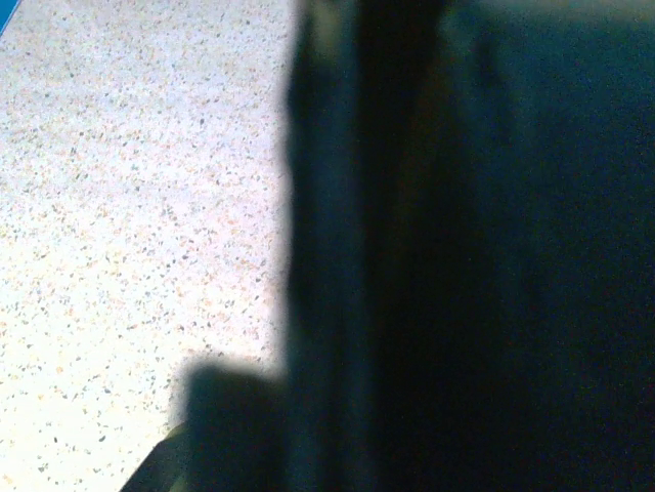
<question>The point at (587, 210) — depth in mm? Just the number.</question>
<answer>247</answer>
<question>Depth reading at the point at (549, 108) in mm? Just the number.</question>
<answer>276</answer>
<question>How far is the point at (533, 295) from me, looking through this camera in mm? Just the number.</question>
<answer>234</answer>
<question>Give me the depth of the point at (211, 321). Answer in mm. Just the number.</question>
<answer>245</answer>
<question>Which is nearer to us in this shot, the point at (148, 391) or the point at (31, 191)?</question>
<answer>point at (148, 391)</answer>
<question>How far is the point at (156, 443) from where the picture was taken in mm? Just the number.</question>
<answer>222</answer>
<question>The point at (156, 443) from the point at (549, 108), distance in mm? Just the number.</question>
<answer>330</answer>
